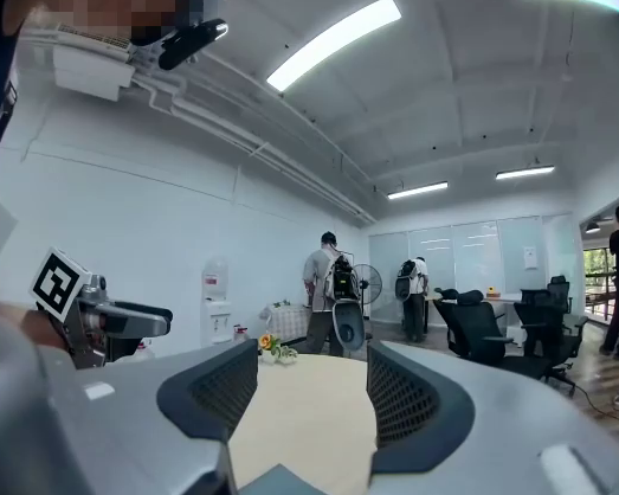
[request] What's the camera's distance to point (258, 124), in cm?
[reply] The camera is 243.6 cm from point (258, 124).
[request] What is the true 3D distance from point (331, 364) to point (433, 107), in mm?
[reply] They're about 3612 mm apart.
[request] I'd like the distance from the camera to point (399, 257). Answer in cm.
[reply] It's 424.3 cm away.
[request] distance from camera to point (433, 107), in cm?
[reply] 206.5 cm, roughly.
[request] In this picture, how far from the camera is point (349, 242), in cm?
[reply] 447.4 cm, roughly.
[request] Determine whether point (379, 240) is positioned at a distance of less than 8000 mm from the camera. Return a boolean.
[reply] true
